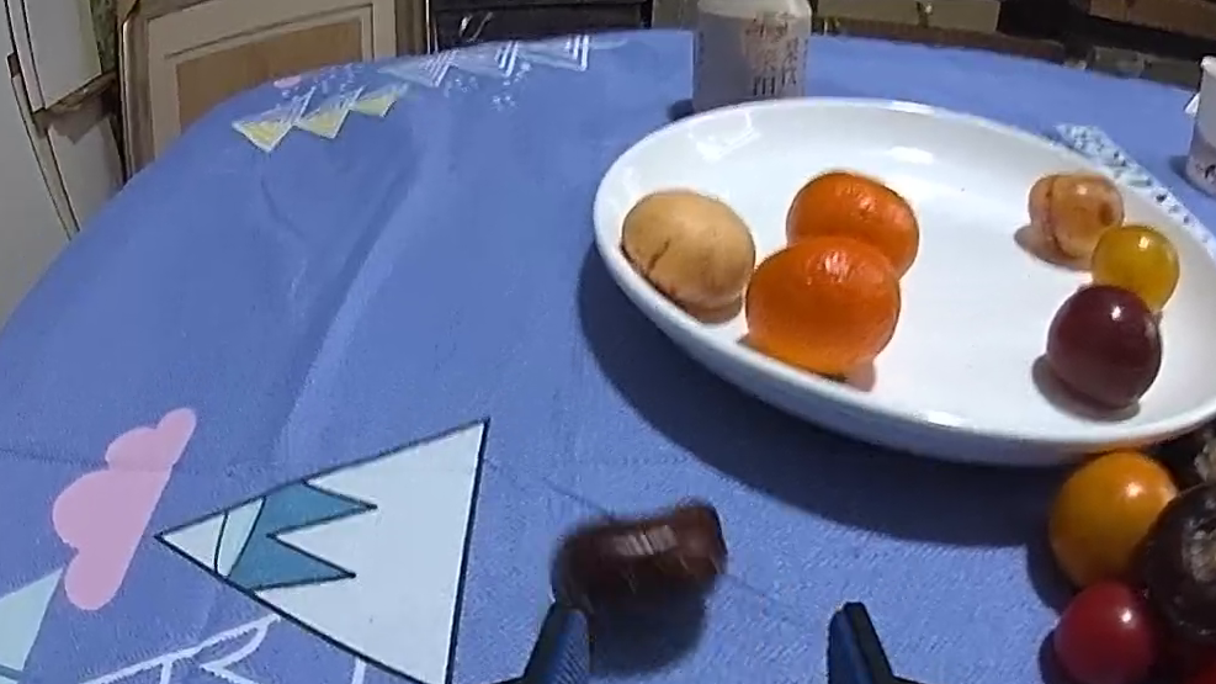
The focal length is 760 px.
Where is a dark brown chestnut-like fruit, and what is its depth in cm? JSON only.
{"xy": [642, 553], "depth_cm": 15.7}
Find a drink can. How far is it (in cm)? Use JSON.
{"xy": [753, 42], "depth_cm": 35.8}
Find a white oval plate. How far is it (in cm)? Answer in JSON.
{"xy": [667, 171], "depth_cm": 30.8}
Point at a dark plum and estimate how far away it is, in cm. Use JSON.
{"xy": [1106, 348], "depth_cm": 20.9}
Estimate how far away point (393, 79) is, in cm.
48.4
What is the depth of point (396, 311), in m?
0.273
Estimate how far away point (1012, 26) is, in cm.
120.6
